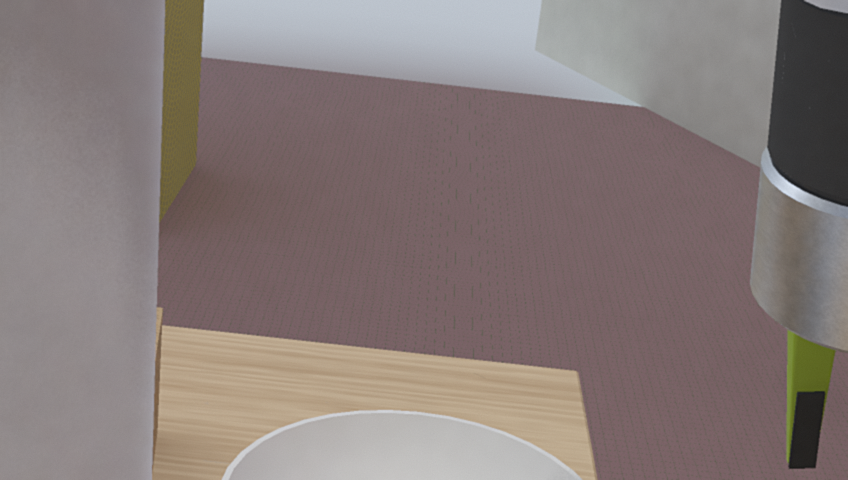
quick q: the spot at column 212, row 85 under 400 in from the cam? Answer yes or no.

yes

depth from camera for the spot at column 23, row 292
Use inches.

around 8.4 in

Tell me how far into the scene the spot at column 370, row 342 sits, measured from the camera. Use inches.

around 115.2 in

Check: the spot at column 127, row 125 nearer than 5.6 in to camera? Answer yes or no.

no

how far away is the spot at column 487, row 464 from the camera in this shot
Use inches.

around 26.7 in

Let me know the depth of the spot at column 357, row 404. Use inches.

around 31.3 in

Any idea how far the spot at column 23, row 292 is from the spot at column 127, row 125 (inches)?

around 1.3 in

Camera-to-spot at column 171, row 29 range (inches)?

around 130.8 in

